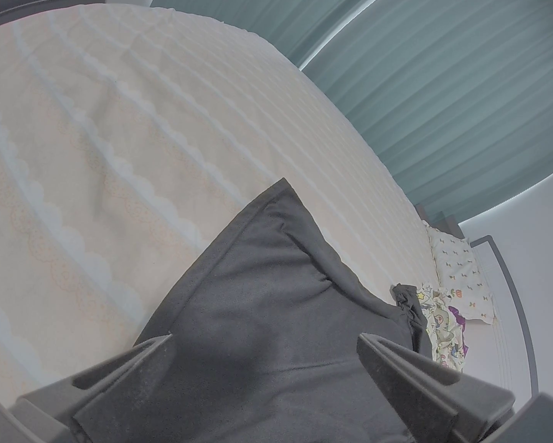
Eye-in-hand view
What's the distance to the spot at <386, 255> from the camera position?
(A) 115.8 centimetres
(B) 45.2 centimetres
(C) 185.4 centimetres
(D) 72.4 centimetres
(B)
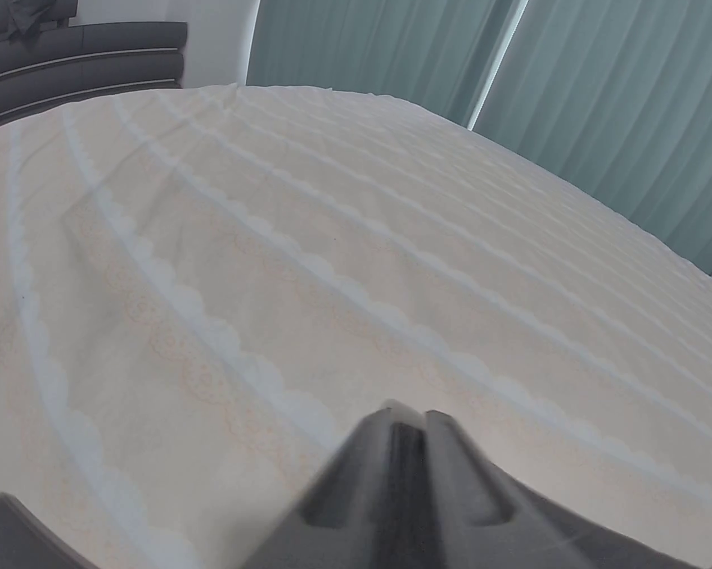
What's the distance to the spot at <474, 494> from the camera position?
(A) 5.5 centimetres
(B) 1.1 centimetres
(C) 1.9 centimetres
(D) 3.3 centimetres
(A)
